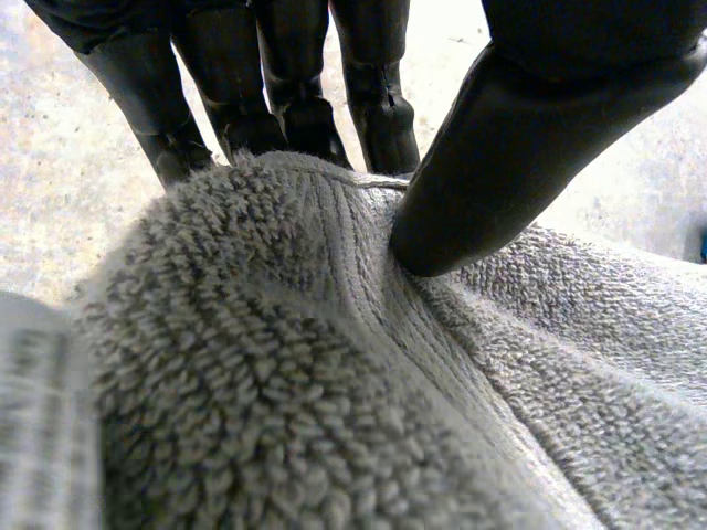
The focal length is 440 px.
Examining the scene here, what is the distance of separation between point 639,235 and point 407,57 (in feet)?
2.509

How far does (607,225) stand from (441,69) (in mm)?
554

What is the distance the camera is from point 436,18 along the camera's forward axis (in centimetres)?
74.0

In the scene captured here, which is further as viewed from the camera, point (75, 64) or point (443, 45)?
point (443, 45)

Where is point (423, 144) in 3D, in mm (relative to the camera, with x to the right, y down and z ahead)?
(112, -203, 703)

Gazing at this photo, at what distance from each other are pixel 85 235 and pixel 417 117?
0.501 m

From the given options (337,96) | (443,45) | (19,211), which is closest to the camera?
(19,211)

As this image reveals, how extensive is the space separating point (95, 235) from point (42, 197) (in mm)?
58

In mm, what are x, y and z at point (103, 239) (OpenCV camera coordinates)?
(-262, -31, 449)

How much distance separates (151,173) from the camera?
1.575 feet

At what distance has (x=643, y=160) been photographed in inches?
43.59

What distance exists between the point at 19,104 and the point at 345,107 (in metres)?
0.382

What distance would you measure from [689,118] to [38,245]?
1.630 meters

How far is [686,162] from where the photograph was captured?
1250 millimetres

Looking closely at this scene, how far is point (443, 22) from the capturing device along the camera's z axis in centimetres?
74.9

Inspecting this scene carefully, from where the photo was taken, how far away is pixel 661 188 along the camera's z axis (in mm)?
1149

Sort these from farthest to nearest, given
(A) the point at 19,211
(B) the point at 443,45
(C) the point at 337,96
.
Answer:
(B) the point at 443,45 → (C) the point at 337,96 → (A) the point at 19,211

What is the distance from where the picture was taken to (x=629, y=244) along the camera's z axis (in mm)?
1034

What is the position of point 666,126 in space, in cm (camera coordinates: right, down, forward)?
(86.3, -39.4, 118.8)

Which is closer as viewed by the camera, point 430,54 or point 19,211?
point 19,211

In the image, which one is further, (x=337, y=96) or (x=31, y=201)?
(x=337, y=96)

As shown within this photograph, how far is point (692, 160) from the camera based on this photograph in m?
1.270

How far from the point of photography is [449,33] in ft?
2.473
